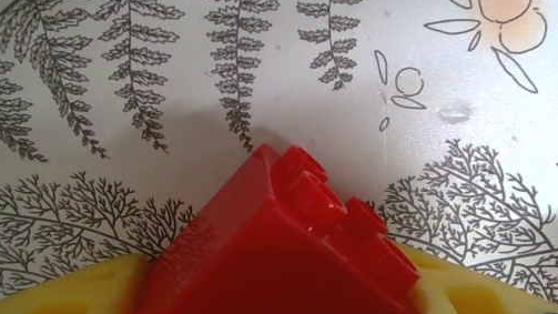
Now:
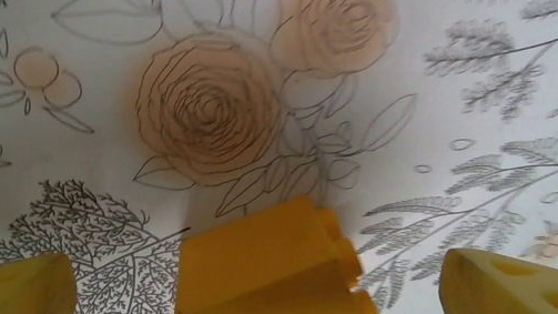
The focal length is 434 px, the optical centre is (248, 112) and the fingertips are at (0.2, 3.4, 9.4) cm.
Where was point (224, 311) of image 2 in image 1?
out of view
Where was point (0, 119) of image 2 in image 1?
[436, 49]
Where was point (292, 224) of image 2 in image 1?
out of view
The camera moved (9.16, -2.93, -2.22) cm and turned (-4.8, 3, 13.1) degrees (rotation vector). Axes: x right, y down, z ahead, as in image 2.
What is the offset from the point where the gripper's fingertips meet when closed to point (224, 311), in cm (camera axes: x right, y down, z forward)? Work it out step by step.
In image 1: out of view, so can't triangulate
Depth ≈ 9.5 cm
Right of the camera = (x - centre x) × depth / focal length = (224 - 248) × 9.5 / 434 = -0.5 cm
Down from the camera = (y - centre y) × depth / focal length = (311 - 112) × 9.5 / 434 = 4.4 cm
Offset = (right, down, depth) - fingertips = (-0.5, 4.4, 9.5) - (0.2, 3.4, 9.4) = (-0.7, 1.0, 0.1) cm
If I closed now, would that point be between the fingertips? yes
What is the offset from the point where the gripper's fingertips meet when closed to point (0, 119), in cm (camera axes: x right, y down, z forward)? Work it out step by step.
In image 1: (436, 49)
Lens distortion: small
With the camera's turn undone = (436, 49) rotated by (4.8, -3, -13.1) degrees = (390, -25)
Disparity in x = 390 - 0 = 390 px
Pixels from centre = 390 - 248 = 142 px
Depth = (focal length × move right - pixels from centre × move ahead) / disparity = (434 × 9.16 - 142 × (-2.22)) / 390 = (3975.44 - (-315.24)) / 390 = 4290.68 / 390 = 11.0 cm
Right of the camera = (x - centre x) × depth / focal length = (0 - 248) × 11.0 / 434 = -6.3 cm
Down from the camera = (y - centre y) × depth / focal length = (119 - 112) × 11.0 / 434 = 0.2 cm
Offset = (right, down, depth) - fingertips = (-6.3, 0.2, 11.0) - (0.2, 3.4, 9.4) = (-6.5, -3.2, 1.6) cm
If I closed now, would that point be between the fingertips? no
